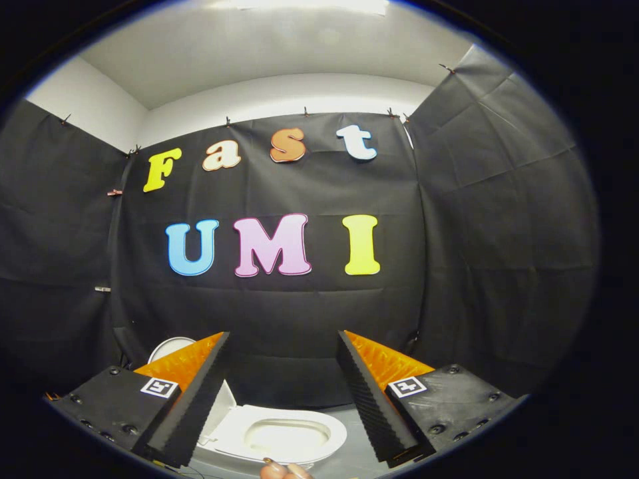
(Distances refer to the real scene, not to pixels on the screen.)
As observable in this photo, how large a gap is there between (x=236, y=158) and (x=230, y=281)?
2.427 ft

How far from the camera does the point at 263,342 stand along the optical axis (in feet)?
2.904

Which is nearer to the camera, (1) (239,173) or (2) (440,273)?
(2) (440,273)

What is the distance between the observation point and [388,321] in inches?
35.27

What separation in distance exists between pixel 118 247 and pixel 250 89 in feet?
5.544

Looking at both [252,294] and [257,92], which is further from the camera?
[257,92]

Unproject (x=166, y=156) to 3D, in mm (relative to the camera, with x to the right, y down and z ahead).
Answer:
(-972, -641, 1028)

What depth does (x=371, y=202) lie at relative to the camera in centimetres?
96.9

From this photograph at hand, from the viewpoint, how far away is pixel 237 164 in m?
1.014

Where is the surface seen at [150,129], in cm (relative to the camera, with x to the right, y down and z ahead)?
(-147.7, -119.7, 122.1)

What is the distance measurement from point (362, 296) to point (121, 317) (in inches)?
57.82

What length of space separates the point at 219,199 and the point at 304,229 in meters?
0.471

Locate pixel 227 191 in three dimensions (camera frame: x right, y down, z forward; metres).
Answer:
(-0.459, -0.281, 0.991)

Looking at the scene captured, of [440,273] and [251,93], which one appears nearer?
[440,273]

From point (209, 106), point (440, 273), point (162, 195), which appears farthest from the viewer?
point (209, 106)

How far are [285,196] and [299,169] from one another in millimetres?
178

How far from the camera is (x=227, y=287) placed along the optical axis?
3.019 feet

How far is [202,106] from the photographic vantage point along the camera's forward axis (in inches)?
48.42

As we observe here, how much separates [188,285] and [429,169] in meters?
1.378

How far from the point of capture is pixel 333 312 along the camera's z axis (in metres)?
0.903

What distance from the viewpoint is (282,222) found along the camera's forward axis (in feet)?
3.160

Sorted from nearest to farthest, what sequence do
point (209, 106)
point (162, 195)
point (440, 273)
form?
point (440, 273) < point (162, 195) < point (209, 106)

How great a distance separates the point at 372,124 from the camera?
3.396 ft
